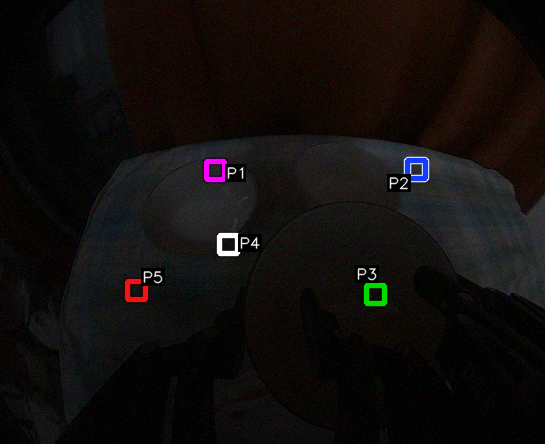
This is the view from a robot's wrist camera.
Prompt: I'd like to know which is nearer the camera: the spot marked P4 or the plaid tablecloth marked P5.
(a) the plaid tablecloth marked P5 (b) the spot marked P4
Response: b

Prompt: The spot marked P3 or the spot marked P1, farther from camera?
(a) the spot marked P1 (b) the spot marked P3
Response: a

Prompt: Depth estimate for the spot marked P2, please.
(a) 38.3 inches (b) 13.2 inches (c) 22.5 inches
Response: b

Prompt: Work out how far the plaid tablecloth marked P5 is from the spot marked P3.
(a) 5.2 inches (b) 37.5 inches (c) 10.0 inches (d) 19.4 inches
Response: c

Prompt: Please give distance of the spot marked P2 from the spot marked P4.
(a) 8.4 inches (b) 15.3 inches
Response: b

